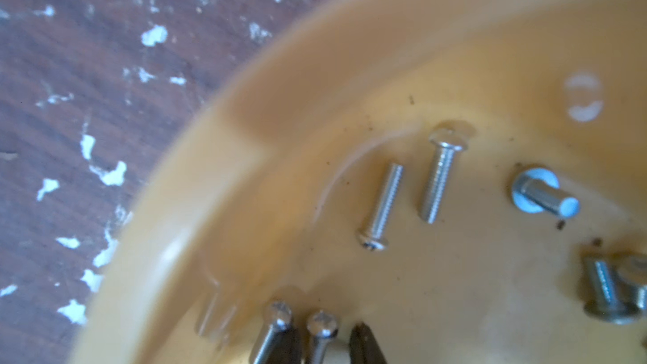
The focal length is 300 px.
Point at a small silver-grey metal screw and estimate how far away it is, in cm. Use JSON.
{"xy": [369, 235], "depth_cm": 9.3}
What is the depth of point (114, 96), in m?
0.089
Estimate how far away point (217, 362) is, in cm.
10.6
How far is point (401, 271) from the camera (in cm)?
9.5
